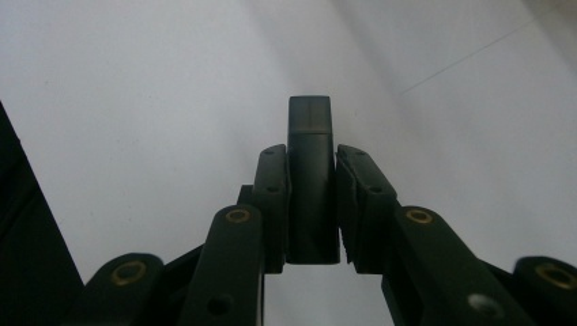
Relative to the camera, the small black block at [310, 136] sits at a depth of 0.091 m.
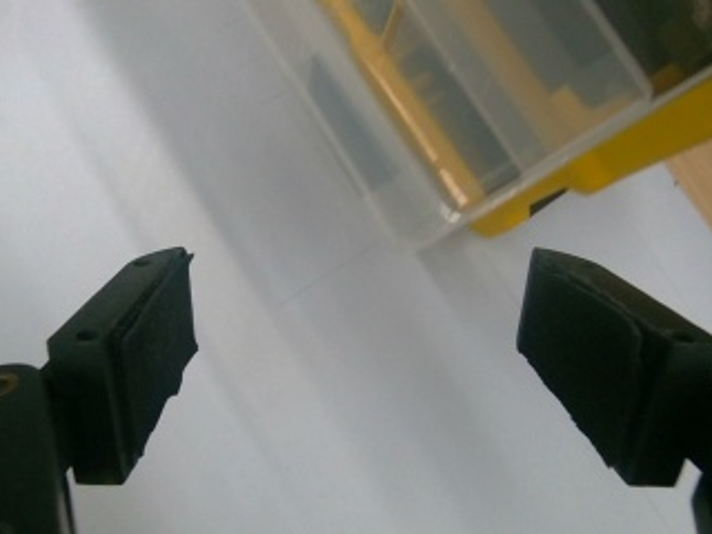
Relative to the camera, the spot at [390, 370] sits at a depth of 0.312 m.
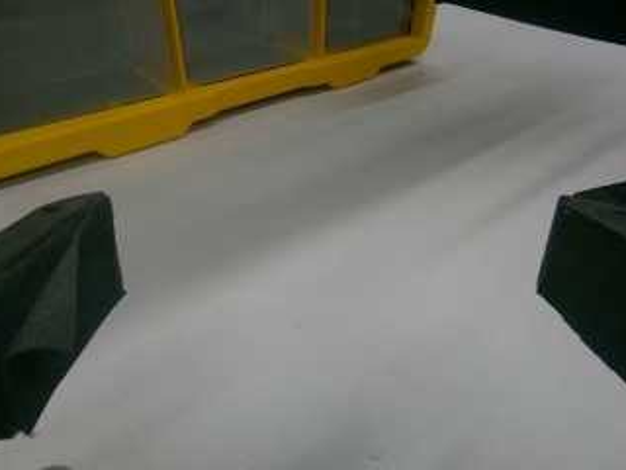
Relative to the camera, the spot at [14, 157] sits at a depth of 0.227 m.
